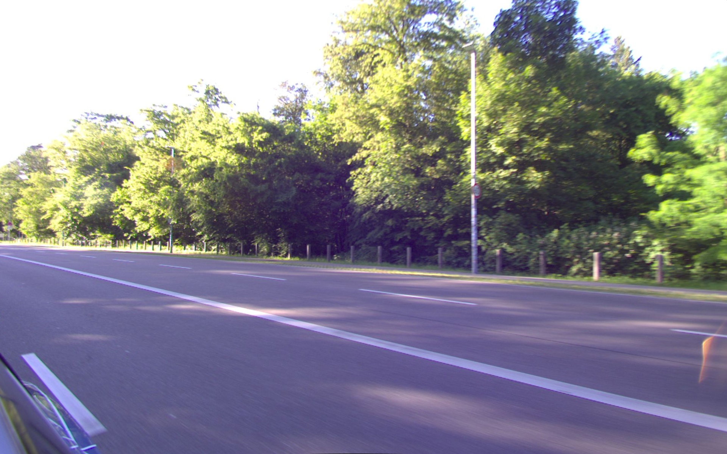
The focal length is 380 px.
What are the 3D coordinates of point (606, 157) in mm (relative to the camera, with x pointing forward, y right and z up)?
(16439, 10794, 2903)

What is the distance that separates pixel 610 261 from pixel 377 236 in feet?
31.0

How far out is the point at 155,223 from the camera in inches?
1269

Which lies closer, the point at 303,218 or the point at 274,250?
the point at 303,218

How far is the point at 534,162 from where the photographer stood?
1586 centimetres

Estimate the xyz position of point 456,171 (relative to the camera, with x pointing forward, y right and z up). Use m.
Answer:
(17.85, 4.63, 2.47)

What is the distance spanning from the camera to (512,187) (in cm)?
1461

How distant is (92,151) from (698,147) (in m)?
53.9

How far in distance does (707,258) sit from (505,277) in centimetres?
656

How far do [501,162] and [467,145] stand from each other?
1.93m

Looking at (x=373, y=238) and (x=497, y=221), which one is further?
(x=373, y=238)

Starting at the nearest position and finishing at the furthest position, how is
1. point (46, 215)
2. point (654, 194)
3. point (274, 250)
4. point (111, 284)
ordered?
point (111, 284) < point (654, 194) < point (274, 250) < point (46, 215)

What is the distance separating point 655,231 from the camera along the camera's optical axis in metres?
11.6

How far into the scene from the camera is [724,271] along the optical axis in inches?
439

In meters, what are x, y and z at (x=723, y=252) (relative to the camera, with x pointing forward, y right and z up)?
(10.41, 10.05, -0.72)

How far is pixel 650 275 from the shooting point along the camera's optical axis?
12.0m

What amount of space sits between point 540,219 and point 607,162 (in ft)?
23.8

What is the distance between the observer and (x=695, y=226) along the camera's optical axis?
12.5 meters

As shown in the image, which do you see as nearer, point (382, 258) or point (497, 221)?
point (497, 221)

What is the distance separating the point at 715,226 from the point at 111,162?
5897 centimetres

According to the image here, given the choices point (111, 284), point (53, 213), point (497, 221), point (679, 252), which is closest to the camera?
point (111, 284)

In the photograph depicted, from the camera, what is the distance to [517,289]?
8849 mm

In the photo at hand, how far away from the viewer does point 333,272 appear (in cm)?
1291
